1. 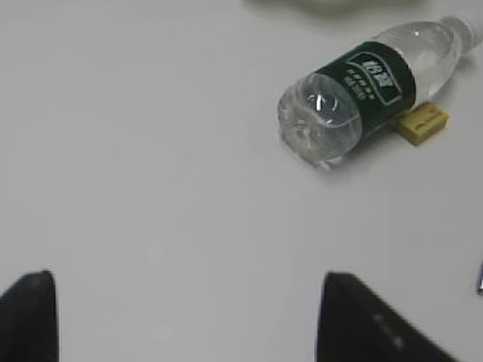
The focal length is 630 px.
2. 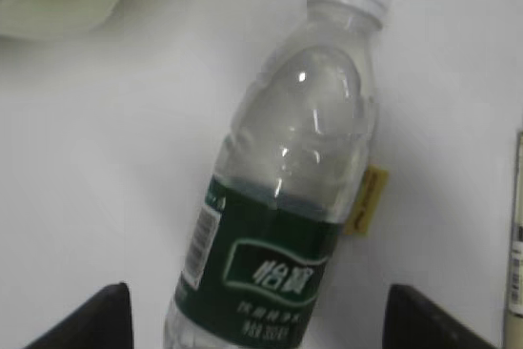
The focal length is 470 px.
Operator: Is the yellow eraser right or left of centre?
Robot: right
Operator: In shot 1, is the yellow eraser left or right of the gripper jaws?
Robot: right
